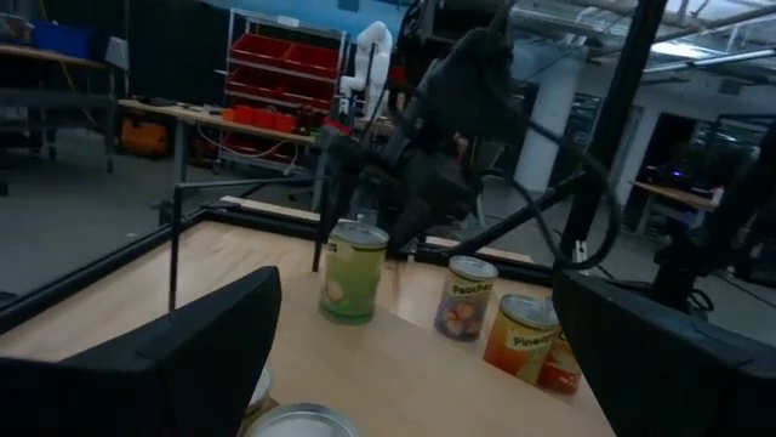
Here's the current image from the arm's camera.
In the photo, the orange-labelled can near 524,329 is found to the right of the gripper.
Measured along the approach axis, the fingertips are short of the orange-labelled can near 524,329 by 264 millimeters.
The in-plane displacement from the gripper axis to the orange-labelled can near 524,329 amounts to 134 millimeters right and 199 millimeters down.
